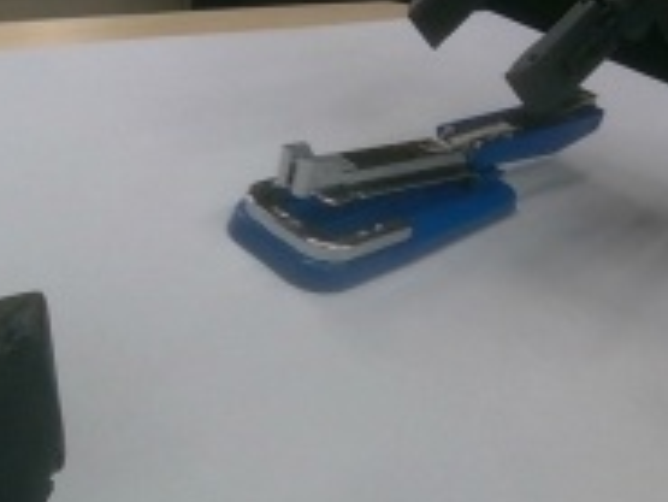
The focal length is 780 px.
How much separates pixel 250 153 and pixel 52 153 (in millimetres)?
85

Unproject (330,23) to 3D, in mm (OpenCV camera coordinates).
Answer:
(-2, -166, 577)

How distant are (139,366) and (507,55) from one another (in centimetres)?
45.3

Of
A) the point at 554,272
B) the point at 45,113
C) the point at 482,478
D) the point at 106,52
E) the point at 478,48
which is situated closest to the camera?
the point at 482,478

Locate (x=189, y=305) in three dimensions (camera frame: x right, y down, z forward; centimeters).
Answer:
(-4.6, 1.7, 25.2)

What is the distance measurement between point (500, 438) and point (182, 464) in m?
0.092

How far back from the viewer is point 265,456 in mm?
202

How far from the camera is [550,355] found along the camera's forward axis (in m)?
0.267

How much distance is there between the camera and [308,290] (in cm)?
27.2

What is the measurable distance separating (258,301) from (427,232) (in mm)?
81

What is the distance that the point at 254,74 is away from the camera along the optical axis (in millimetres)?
444

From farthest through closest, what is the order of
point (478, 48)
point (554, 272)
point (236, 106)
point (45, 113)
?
point (478, 48)
point (236, 106)
point (45, 113)
point (554, 272)

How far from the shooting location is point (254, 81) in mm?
437

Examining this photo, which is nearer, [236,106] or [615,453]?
[615,453]

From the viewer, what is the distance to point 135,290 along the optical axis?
25.2 centimetres

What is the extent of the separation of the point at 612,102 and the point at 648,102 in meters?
0.039

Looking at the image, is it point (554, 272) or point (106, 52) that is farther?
point (106, 52)

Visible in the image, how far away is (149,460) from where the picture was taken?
193mm

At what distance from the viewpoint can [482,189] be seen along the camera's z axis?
1.126ft

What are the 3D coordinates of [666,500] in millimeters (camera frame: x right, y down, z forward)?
(94, 70, 217)

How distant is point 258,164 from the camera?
349mm

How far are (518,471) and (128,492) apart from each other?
105mm

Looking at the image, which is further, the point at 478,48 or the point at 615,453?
the point at 478,48
